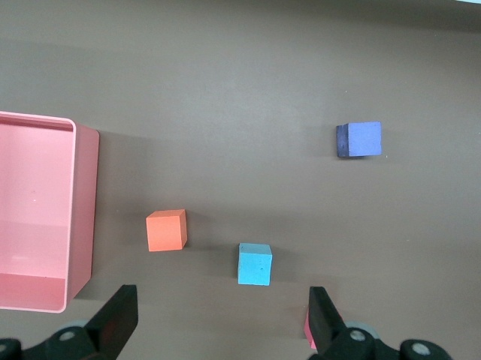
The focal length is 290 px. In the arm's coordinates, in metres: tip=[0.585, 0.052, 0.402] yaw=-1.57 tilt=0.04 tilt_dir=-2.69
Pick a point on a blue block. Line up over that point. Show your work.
Blue block: at (254, 255)
Going straight down, the gripper lands at: (234, 189)
Offset right in the image ≈ 0.034 m
Offset up in the image ≈ -0.112 m
Image right, in the arm's axes = (cos(yaw), sin(yaw)) = (cos(-1.57), sin(-1.57)) = (0.001, -1.000)
Image up, in the arm's axes = (-sin(yaw), cos(yaw)) = (1.000, 0.001)
Move = offset right · image right + offset up · image up = 0.034 · (0.001, -1.000) + (-0.112) · (1.000, 0.001) = (-0.112, -0.034) m
Goal = tip + move = (0.585, 0.052) + (-0.112, -0.034) = (0.473, 0.018) m
Length of the move = √((-0.112)² + (-0.034)²) = 0.117 m
Lined up before the move (within 0.02 m)? 0.117 ≥ 0.02, so no
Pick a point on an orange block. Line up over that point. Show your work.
Orange block: at (166, 225)
Going straight down, the gripper lands at: (234, 189)
Offset right in the image ≈ -0.120 m
Offset up in the image ≈ -0.052 m
Image right, in the arm's axes = (cos(yaw), sin(yaw)) = (cos(-1.57), sin(-1.57)) = (0.001, -1.000)
Image up, in the arm's axes = (-sin(yaw), cos(yaw)) = (1.000, 0.001)
Move = offset right · image right + offset up · image up = -0.120 · (0.001, -1.000) + (-0.052) · (1.000, 0.001) = (-0.052, 0.120) m
Goal = tip + move = (0.585, 0.052) + (-0.052, 0.120) = (0.533, 0.172) m
Length of the move = √((-0.052)² + 0.120²) = 0.131 m
Lined up before the move (within 0.02 m)? 0.131 ≥ 0.02, so no
